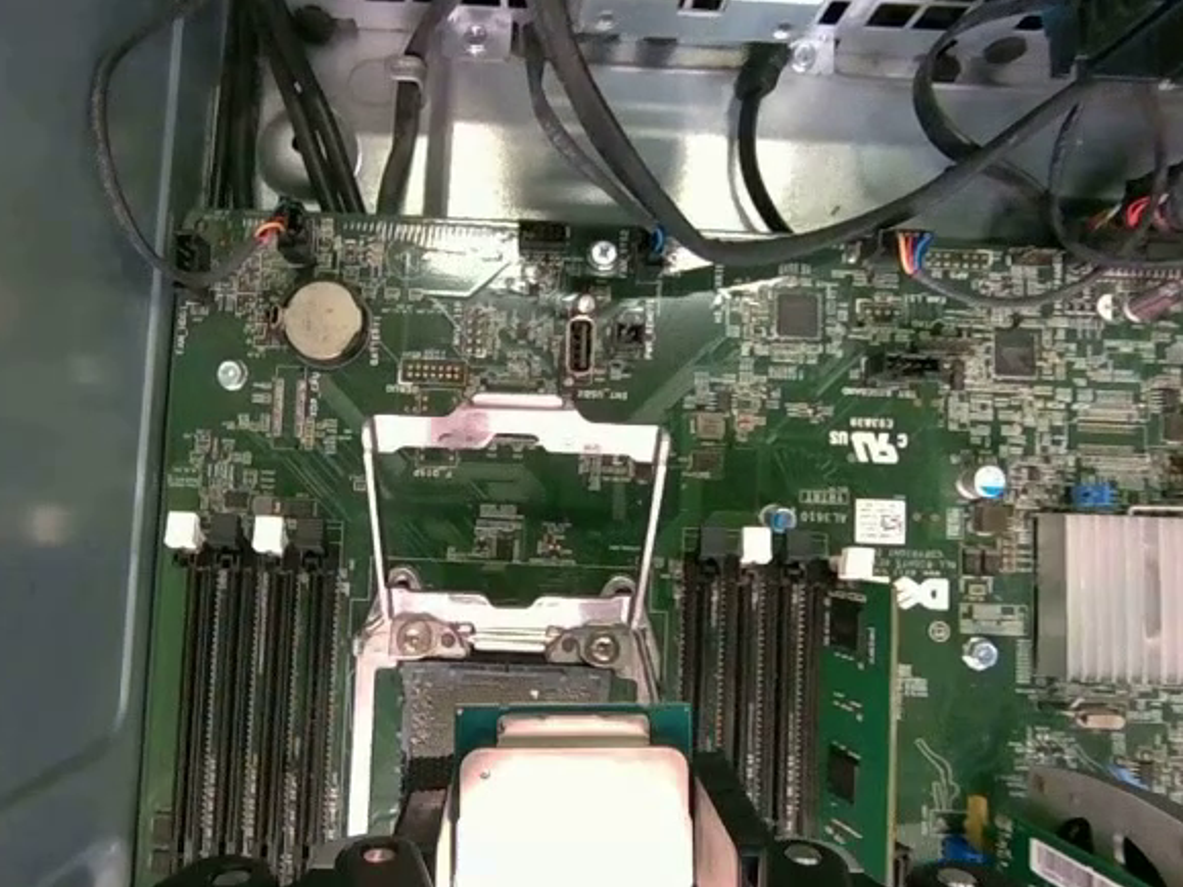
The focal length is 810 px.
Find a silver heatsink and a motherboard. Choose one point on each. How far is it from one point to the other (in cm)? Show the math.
Silver heatsink: at (1108, 567), depth ≈ 19.8 cm
Motherboard: at (818, 501), depth ≈ 20.8 cm
Offset in the image plane ≈ 7.0 cm
Depth offset = 20.8 − 19.8 = 1.0 cm
Total distance = √(offset in the image plane² + depth offset²) = √(7.0² + 1.0²) = 7.1 cm
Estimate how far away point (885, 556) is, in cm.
20.8
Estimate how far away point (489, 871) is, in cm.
14.5
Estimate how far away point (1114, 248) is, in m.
0.206
